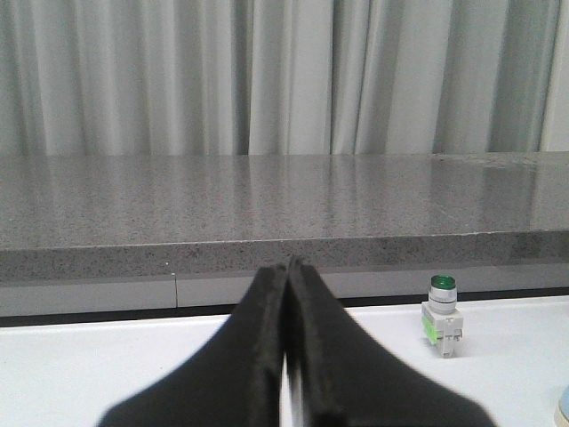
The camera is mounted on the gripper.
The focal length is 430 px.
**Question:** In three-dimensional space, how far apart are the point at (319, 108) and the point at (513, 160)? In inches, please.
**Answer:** 19.4 inches

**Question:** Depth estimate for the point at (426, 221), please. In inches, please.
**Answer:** 23.4 inches

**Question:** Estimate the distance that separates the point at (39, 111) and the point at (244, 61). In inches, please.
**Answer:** 20.3 inches

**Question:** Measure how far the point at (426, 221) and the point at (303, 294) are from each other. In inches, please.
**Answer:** 20.8 inches

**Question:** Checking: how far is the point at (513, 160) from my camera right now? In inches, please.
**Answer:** 42.3 inches

